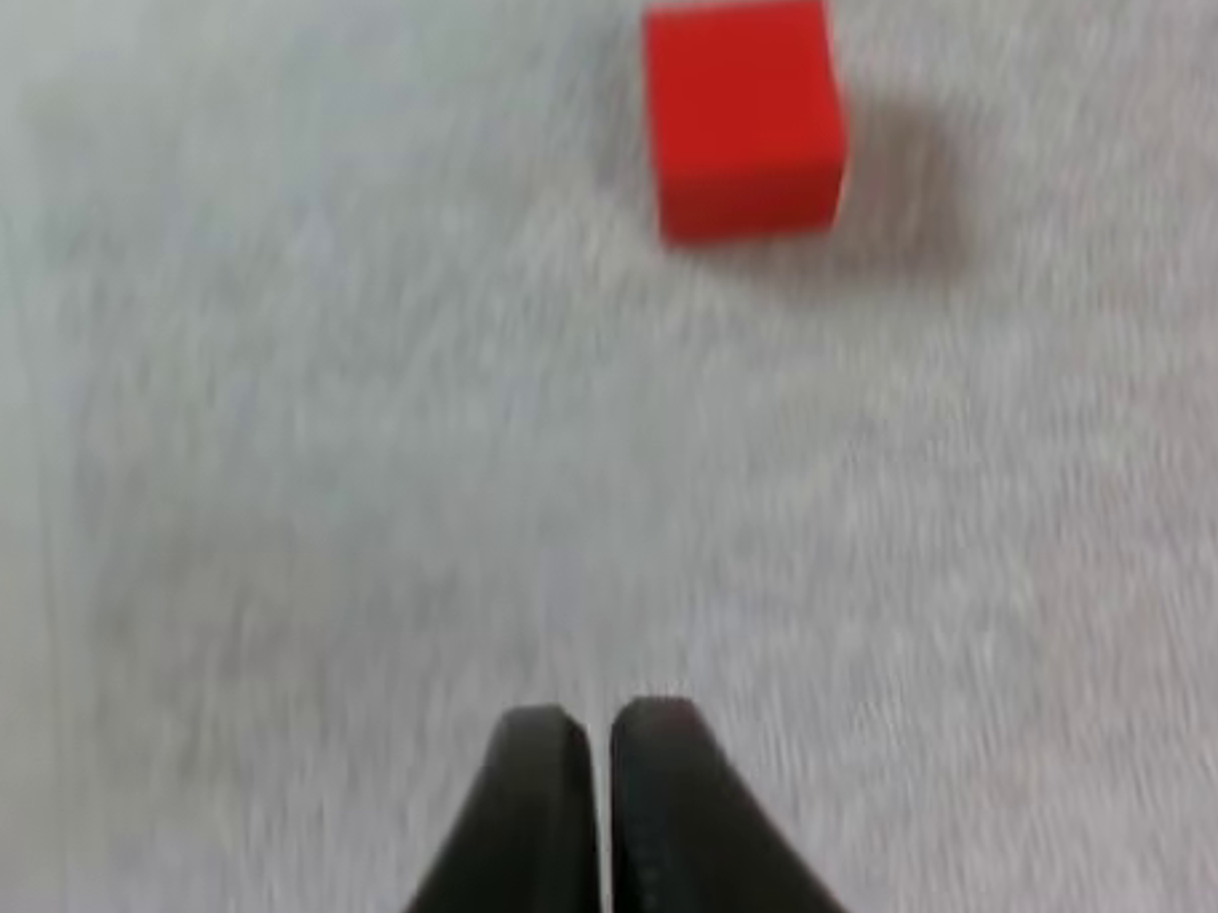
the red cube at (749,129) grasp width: 3.9 centimetres
